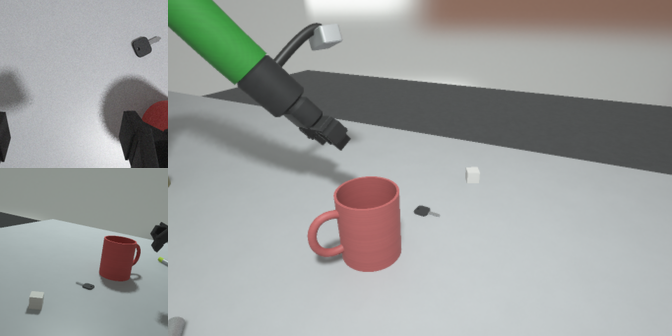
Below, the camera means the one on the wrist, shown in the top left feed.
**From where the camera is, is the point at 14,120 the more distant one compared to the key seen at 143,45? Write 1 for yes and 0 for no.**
0

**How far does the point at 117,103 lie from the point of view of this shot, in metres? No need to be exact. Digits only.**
0.25

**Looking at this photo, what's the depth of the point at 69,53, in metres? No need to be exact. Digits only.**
0.23

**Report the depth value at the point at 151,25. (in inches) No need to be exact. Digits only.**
11

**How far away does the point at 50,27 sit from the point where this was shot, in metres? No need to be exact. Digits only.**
0.23

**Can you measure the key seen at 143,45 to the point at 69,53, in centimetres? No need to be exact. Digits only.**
9

